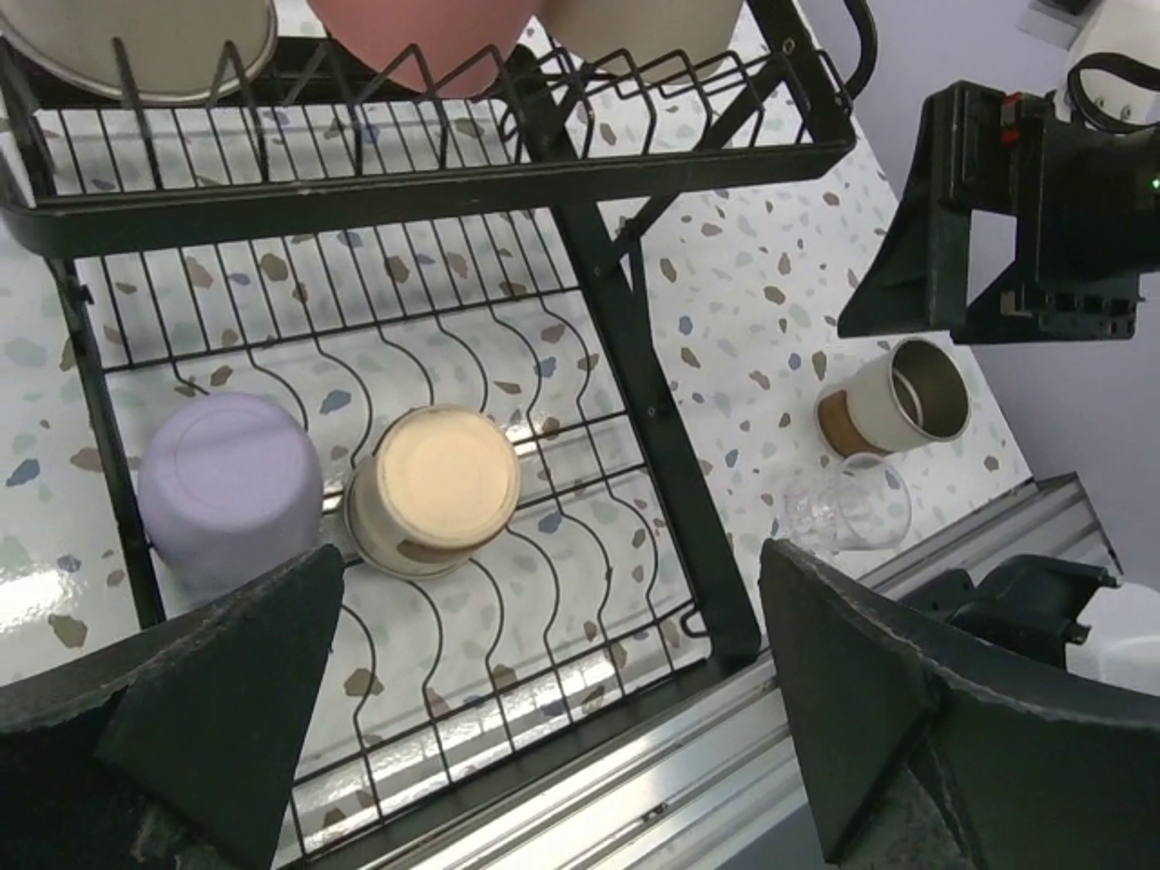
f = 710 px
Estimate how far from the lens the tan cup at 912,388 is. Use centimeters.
54 cm
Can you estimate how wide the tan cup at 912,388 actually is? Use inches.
3 in
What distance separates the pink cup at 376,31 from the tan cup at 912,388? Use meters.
0.45 m
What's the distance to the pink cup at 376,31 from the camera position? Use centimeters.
22 cm
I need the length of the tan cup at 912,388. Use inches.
4 in
